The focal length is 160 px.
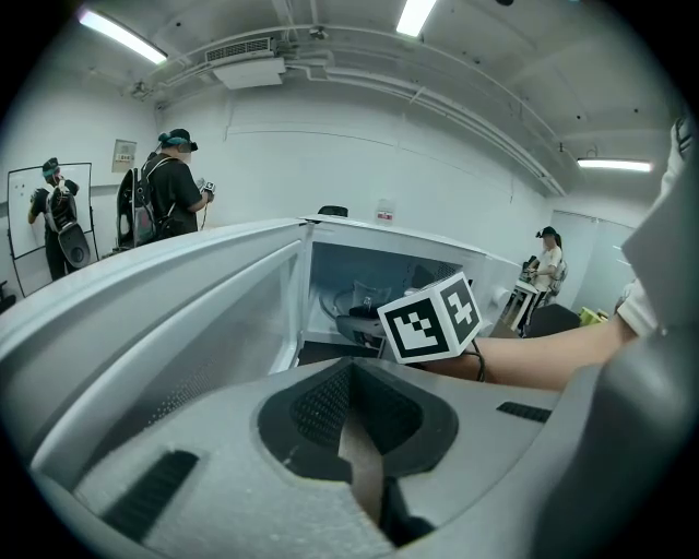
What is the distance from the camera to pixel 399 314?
14.1 centimetres

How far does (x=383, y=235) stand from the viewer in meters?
0.248

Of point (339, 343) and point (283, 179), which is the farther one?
point (283, 179)

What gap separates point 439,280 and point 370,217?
2057mm

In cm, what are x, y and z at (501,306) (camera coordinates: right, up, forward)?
(32.0, -6.1, 27.3)

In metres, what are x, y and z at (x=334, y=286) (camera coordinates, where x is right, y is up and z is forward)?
(-0.046, -0.028, 0.495)

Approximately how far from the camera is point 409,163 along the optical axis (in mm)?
1969

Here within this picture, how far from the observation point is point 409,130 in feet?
5.900

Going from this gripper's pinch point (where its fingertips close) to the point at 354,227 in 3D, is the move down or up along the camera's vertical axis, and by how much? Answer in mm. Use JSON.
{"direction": "up", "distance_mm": 129}

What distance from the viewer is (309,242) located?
0.815 feet

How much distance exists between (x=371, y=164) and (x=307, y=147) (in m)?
0.900

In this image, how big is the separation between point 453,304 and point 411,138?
2746mm

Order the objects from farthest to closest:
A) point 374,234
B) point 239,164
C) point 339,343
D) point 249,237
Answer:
point 239,164, point 339,343, point 374,234, point 249,237

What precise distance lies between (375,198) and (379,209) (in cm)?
18.9

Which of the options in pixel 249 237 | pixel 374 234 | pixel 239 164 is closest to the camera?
pixel 249 237

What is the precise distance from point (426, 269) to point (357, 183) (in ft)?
6.761

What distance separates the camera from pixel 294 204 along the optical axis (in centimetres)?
210.2

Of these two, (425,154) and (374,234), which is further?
(425,154)

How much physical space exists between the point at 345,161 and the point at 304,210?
87.6 cm

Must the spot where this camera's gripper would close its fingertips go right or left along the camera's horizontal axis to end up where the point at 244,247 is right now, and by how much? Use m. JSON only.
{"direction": "left", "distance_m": 0.074}

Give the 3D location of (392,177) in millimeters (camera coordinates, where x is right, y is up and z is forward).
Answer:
(588, 1385, 2035)

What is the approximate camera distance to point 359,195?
210.8 cm

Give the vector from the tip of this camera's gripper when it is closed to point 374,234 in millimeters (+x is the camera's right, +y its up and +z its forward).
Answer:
(29, 120, 137)

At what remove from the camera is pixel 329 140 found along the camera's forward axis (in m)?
1.825

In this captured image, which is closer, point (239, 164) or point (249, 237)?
point (249, 237)

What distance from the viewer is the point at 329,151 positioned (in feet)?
6.167

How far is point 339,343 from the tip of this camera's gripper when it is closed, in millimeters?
240
